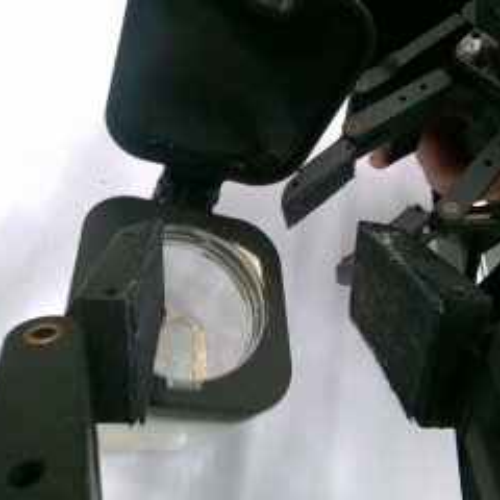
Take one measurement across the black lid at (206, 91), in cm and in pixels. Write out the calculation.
Real span ≈ 7.5 cm
Opposite edges: (111, 91), (346, 91)
Span in the image = 346 - 111 = 235 px
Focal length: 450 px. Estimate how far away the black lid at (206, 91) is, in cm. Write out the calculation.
Distance = focal length * real span / span in the image = 450 * 7.5 / 235 = 14.4 cm
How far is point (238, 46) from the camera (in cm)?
13.3
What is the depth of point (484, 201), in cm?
18.4
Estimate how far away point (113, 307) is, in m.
0.07
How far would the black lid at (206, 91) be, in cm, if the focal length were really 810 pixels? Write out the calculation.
Distance = focal length * real span / span in the image = 810 * 7.5 / 235 = 25.9 cm
